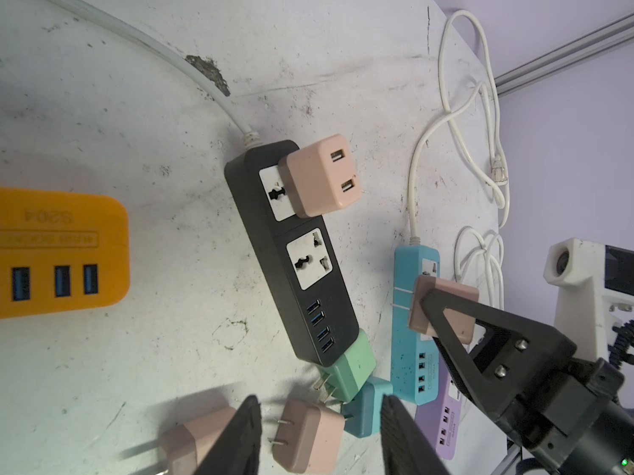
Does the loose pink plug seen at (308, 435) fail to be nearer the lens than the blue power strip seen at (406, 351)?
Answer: No
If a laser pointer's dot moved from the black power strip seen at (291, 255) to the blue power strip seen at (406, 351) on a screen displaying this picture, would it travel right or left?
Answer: Right
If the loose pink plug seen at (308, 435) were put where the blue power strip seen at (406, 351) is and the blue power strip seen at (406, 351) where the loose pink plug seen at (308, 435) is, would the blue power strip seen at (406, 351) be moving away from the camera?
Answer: No
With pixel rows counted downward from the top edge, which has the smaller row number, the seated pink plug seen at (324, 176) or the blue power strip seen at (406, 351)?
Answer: The seated pink plug
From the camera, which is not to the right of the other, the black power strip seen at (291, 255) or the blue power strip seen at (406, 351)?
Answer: The black power strip
